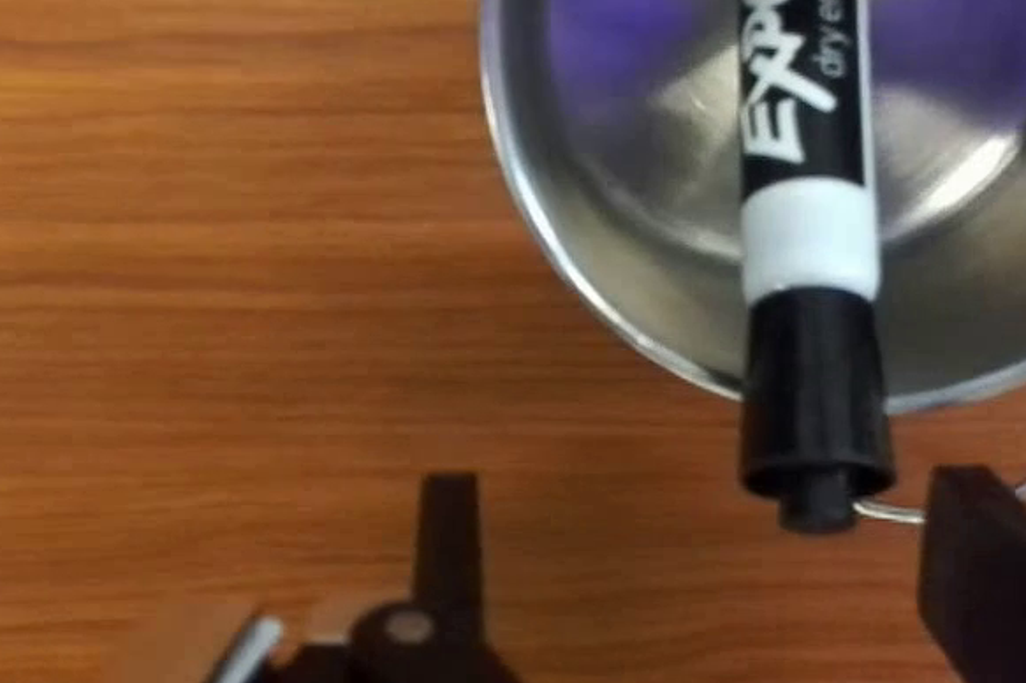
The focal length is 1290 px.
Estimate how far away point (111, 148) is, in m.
0.235
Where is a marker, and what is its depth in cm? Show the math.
Location: (812, 433)
Opposite edges: (741, 146), (869, 145)
Size in the image = √((869 − 741)² + (146 − 145)²) = 128 px
Actual size ≈ 1.4 cm
Depth = focal length × actual size / size in the image = 1290 × 1.4 / 128 = 14.1 cm
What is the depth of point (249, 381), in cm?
24.8
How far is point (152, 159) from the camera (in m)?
0.235
